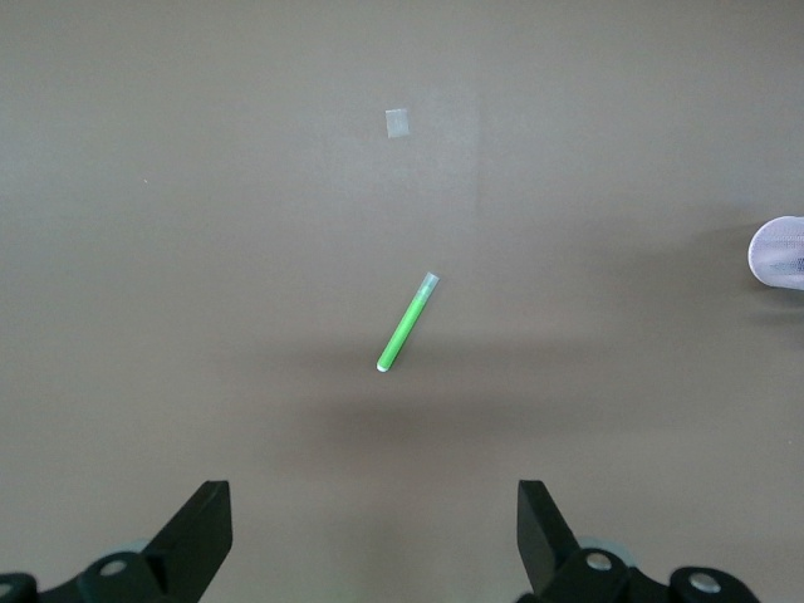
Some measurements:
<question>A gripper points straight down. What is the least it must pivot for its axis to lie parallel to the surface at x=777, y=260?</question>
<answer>Approx. 72°</answer>
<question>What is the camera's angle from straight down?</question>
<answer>Approx. 10°</answer>
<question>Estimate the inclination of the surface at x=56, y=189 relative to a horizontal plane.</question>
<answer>Approx. 0°</answer>
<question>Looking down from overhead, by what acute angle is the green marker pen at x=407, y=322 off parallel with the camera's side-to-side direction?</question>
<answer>Approx. 60°</answer>
